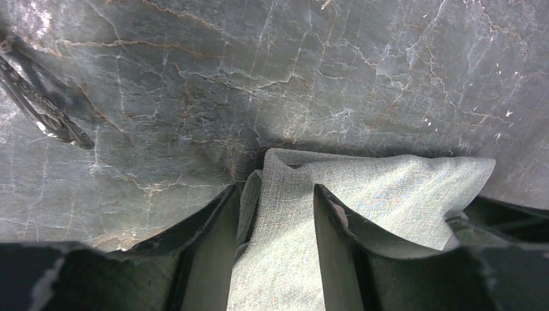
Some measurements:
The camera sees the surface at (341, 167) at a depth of 0.175 meters.
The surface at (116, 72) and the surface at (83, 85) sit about 0.013 meters from each other.
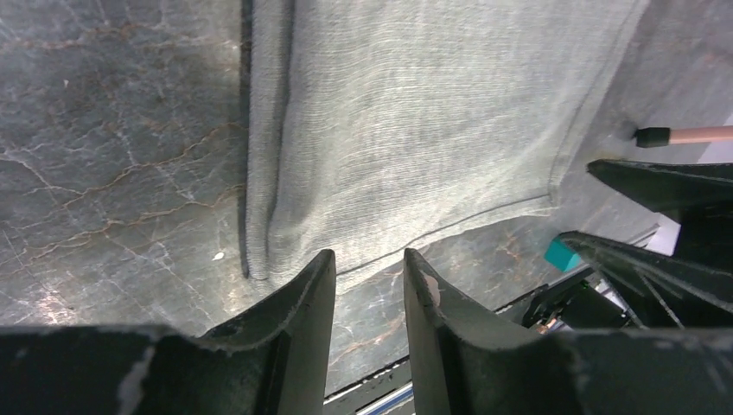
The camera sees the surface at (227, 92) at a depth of 0.126 meters.
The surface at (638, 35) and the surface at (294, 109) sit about 0.267 meters from each other.
